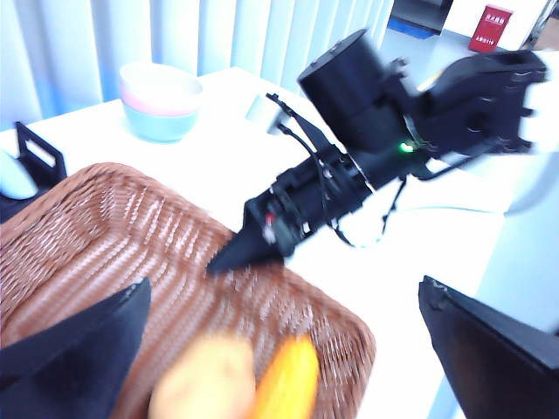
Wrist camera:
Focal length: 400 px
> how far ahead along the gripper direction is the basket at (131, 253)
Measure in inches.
around 11in
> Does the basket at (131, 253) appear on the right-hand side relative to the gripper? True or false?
false
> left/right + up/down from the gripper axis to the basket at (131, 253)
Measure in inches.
7in to the left; 5in down
